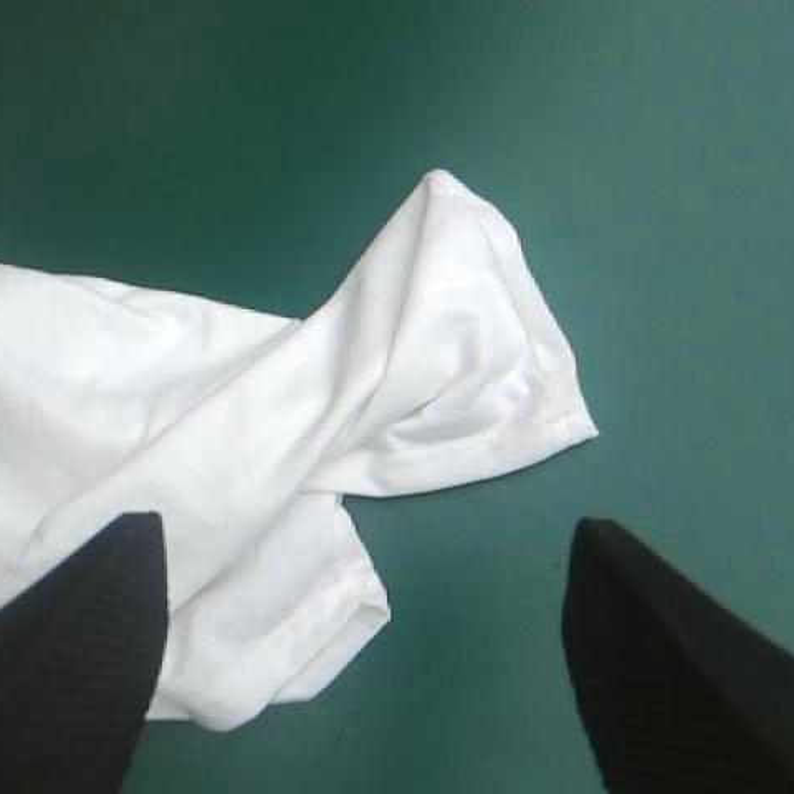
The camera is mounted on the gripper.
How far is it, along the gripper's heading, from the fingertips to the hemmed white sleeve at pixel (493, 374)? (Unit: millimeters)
237 millimetres
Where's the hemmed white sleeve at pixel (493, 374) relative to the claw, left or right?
right
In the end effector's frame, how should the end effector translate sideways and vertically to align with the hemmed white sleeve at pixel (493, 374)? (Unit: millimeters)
right by 58 millimetres and down by 63 millimetres
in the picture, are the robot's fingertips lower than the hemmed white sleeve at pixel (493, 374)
yes
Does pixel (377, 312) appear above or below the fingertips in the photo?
above
